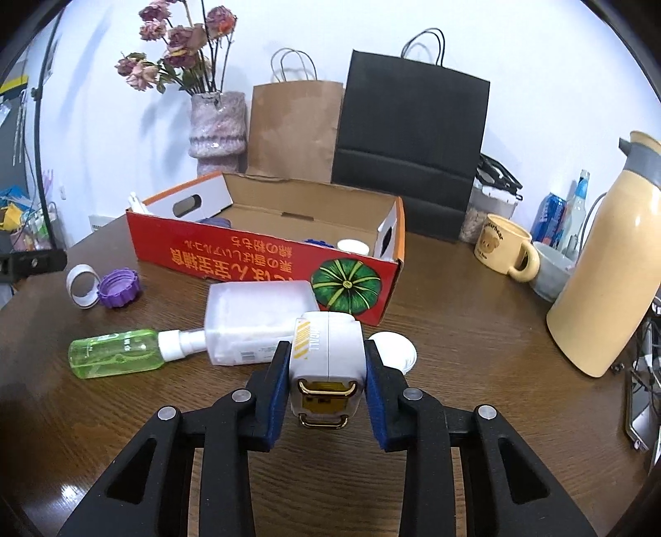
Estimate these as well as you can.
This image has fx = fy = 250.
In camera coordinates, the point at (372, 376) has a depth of 9.0 centimetres.
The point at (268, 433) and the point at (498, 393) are 20.5 centimetres apart.
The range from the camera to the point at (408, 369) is 17.3 centimetres.
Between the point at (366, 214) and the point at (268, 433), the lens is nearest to the point at (268, 433).
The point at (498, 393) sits 16.8 centimetres from the camera.
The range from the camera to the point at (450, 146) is 34.8 centimetres.
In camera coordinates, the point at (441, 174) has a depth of 37.8 centimetres.
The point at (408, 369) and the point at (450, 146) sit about 37.1 centimetres from each other.
